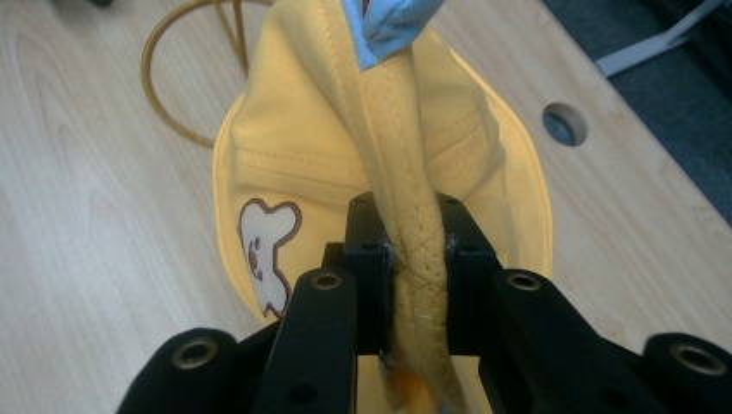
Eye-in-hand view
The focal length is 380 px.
Looking through the camera, the table near (567, 123) is about 0.371 m away.
The spot at pixel (242, 323) has a depth from the camera of 0.256 m.
Seen from the camera, the spot at pixel (126, 287) lies at a depth of 0.250 m.
Between the spot at pixel (700, 87) and the spot at pixel (631, 238), the nearer to the camera turns out to be the spot at pixel (631, 238).
